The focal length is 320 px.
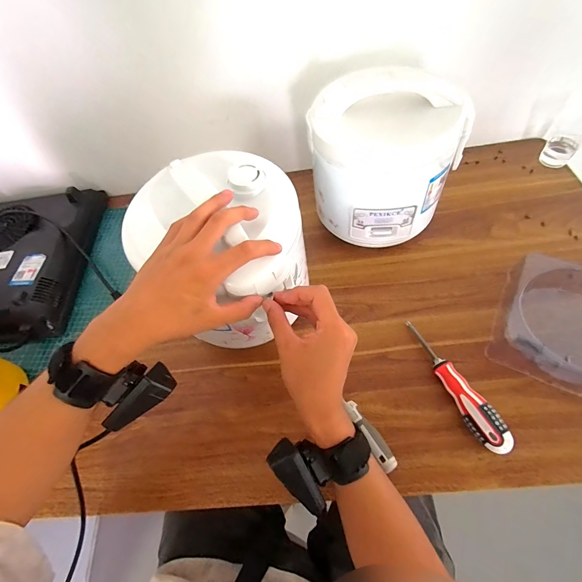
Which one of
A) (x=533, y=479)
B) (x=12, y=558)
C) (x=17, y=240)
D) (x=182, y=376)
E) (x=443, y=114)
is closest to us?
(x=12, y=558)

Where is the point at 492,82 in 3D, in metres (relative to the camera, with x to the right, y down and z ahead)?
(0.377, -0.390, 0.593)

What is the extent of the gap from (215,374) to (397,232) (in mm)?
355

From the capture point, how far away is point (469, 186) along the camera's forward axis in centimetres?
61.1

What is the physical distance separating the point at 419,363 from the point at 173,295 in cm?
34.0

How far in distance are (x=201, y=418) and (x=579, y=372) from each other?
50.6cm

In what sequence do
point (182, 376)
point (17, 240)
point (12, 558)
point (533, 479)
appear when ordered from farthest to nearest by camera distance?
point (17, 240)
point (182, 376)
point (533, 479)
point (12, 558)

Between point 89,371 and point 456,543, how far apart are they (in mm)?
1522

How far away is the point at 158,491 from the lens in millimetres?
403

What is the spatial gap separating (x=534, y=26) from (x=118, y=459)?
3.134 ft

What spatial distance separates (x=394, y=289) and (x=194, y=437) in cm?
36.9

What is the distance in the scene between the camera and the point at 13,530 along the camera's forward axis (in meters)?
0.263

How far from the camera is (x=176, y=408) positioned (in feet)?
1.472

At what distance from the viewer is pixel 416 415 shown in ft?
1.340

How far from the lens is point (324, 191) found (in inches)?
19.19

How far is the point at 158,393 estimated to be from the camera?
295 mm

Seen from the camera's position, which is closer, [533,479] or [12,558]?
[12,558]

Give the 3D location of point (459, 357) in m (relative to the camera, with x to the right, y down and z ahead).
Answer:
(0.232, 0.091, 0.438)

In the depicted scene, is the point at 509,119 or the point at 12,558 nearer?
the point at 12,558

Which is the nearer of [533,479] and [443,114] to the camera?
[533,479]

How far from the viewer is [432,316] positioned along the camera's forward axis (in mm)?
479

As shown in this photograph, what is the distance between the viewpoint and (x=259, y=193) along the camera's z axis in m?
0.357

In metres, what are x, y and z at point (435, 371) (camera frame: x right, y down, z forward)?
(0.191, 0.106, 0.419)
